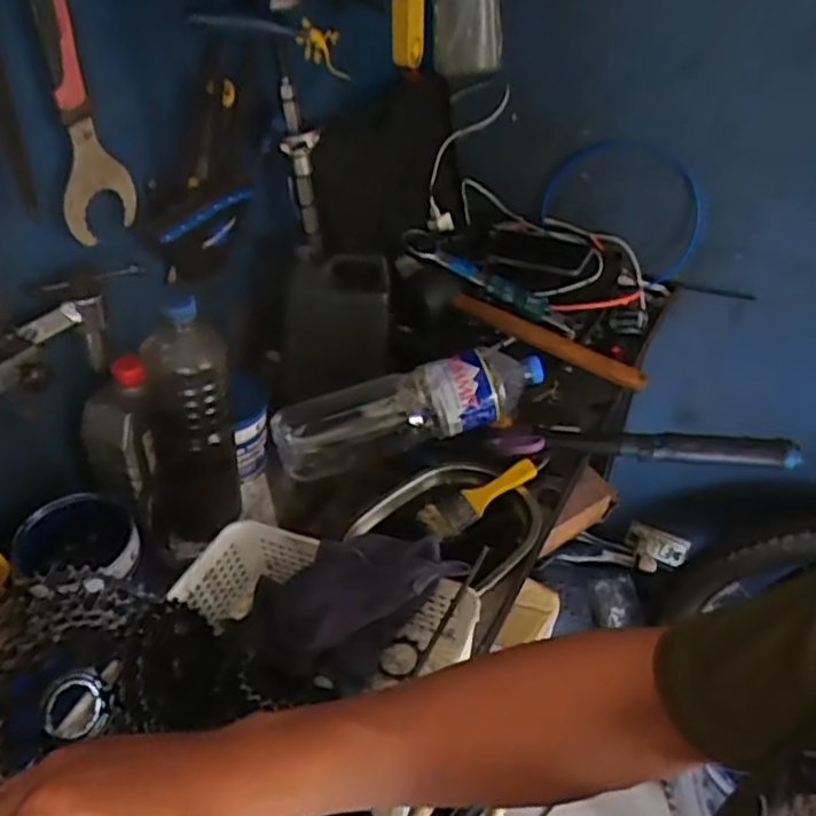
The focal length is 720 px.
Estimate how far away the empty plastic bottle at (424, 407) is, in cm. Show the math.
Opposite edges: (276, 450), (543, 366)
Physical size across the view ≈ 31.8 cm
Size in pixels = √((543 - 276)² + (450 - 366)²) = 280 px
Distance from the camera = focal length × physical size / size in pixels = 720 × 31.8 / 280 = 81.8 cm
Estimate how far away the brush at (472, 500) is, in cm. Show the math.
Opposite edges: (422, 525), (538, 471)
Physical size across the view ≈ 13.7 cm
Size in pixels = √((538 - 422)² + (525 - 471)²) = 128 px
Distance from the camera = focal length × physical size / size in pixels = 720 × 13.7 / 128 = 77.1 cm
